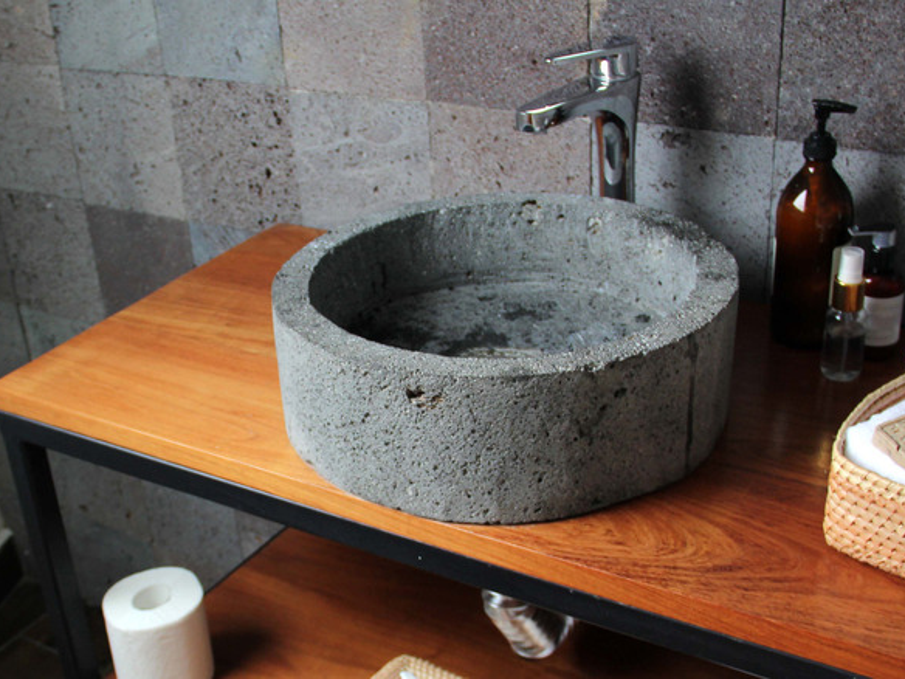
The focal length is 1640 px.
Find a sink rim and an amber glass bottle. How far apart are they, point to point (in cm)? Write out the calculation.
Sink rim: at (527, 365), depth ≈ 133.0 cm
Amber glass bottle: at (808, 236), depth ≈ 157.8 cm
Difference across the image ≈ 29.3 cm
Depth difference = 157.8 − 133.0 = 24.8 cm
Total distance = √(difference across the image² + depth difference²) = √(29.3² + 24.8²) = 38.4 cm
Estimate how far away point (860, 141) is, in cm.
160.9
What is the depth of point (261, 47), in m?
1.940
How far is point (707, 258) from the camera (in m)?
1.491
